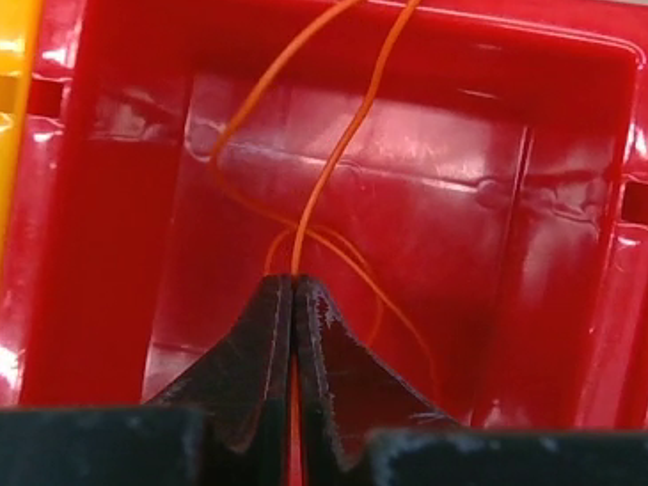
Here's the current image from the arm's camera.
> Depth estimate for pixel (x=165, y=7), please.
138 mm
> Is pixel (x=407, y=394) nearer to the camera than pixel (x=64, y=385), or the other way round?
pixel (x=407, y=394)
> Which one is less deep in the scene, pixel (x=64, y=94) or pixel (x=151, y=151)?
pixel (x=64, y=94)
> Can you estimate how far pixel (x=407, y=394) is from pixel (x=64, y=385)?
96 mm
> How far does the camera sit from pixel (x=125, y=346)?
190 mm
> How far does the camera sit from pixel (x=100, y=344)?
171 mm
